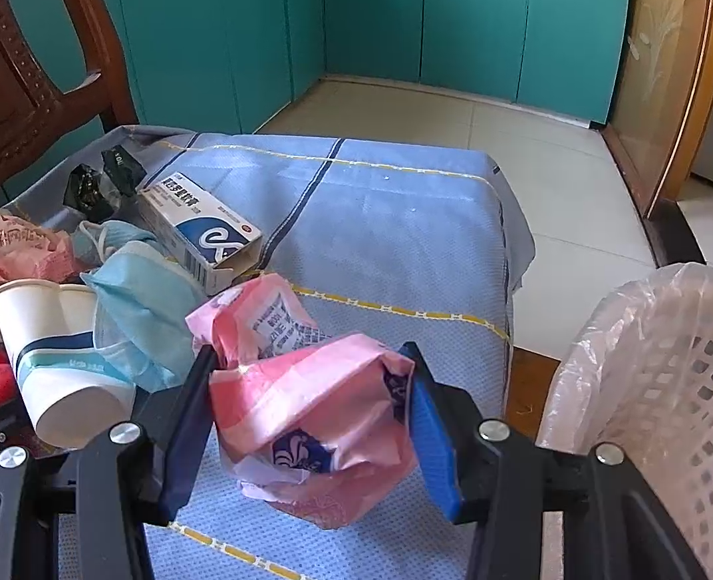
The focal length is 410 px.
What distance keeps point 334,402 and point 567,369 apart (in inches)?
4.13

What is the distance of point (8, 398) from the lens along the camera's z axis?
0.489 feet

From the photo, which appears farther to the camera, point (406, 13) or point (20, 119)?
point (406, 13)

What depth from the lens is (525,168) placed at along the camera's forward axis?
121.1 centimetres

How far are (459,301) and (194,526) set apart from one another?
0.607 ft

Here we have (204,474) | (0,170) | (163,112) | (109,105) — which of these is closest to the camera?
(204,474)

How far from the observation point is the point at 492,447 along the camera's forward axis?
0.077m

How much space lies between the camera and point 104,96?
0.337 metres

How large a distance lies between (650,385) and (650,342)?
0.070 meters

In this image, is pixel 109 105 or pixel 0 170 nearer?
pixel 0 170

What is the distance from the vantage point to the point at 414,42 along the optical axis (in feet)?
4.707

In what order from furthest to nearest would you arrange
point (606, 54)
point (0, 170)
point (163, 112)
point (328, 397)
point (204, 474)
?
point (606, 54), point (163, 112), point (0, 170), point (204, 474), point (328, 397)

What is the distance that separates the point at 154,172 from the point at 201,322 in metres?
0.302

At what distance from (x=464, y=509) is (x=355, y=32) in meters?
1.773

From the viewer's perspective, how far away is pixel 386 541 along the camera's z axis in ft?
0.479

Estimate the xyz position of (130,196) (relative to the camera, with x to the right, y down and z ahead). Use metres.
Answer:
(-0.180, -0.073, 0.285)

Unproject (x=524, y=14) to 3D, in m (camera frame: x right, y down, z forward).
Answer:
(0.681, -1.021, 1.210)

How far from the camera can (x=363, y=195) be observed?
316 mm

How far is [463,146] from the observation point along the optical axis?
4.209 ft

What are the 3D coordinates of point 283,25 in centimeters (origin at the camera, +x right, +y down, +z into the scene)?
(-23.1, -88.8, 115.8)

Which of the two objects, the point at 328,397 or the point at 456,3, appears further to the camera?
the point at 456,3

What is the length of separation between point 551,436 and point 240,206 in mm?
268

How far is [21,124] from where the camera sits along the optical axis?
24.8 centimetres
